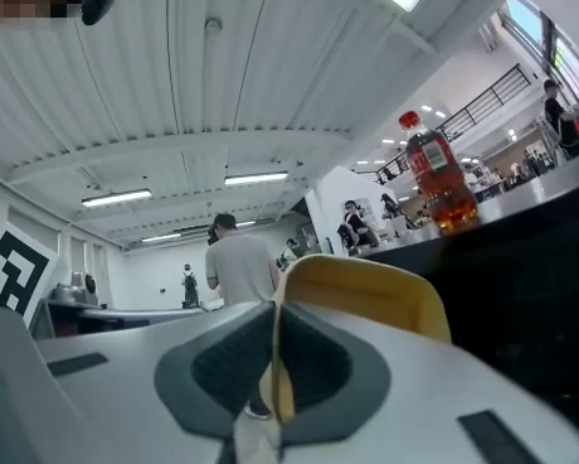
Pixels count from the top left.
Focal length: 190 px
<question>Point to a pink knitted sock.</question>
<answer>This image doesn't seem to have a pink knitted sock in it.</answer>
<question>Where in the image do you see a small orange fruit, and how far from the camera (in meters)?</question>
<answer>I can't spot any small orange fruit.</answer>
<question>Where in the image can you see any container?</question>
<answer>[364, 293]</answer>
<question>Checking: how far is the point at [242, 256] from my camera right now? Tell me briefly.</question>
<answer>About 1.24 m.</answer>
